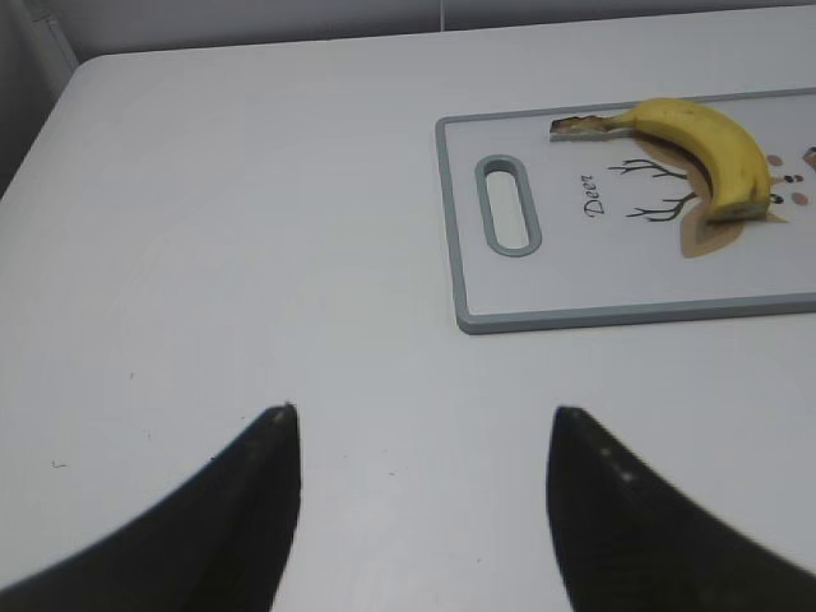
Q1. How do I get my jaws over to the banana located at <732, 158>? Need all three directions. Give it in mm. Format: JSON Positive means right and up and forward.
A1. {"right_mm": 224, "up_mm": 0, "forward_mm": 353}

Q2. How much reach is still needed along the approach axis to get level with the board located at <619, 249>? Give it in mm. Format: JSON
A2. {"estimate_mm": 322}

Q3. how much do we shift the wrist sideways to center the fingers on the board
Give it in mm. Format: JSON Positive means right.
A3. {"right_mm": 141}

